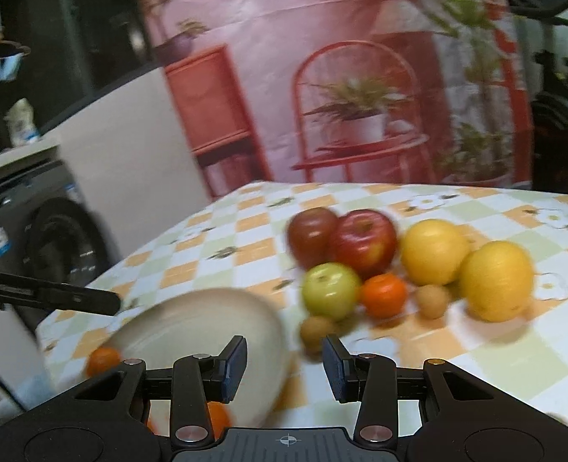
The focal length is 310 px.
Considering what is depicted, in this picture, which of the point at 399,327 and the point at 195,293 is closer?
the point at 399,327

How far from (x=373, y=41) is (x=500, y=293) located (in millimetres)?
894

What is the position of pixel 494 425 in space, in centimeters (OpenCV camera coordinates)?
(4.5, 3.9, 4.5)

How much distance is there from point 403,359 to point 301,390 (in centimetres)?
7.1

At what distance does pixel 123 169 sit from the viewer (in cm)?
118.2

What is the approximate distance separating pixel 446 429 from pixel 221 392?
0.069 metres

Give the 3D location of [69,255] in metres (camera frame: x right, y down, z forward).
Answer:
(-0.907, 0.078, 1.100)

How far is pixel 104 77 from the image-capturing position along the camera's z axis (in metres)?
1.133

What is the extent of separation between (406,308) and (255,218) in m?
0.329

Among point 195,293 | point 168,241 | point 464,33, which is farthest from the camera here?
point 464,33

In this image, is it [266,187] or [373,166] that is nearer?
[266,187]

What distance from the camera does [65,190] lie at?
1080 millimetres

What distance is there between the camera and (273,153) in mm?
919

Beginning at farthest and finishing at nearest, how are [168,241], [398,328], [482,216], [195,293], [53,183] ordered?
1. [53,183]
2. [168,241]
3. [482,216]
4. [195,293]
5. [398,328]

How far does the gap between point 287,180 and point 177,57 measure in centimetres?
51.4

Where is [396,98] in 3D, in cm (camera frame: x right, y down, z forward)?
(34.4, -41.9, 86.9)

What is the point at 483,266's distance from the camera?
173 mm

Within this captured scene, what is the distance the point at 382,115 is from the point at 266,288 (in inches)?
30.82

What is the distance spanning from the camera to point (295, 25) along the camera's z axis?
30.34 inches

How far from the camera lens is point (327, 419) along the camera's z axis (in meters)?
0.158

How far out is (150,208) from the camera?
1254mm

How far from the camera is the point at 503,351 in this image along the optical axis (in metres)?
0.155

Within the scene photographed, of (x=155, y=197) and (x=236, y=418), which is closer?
(x=236, y=418)
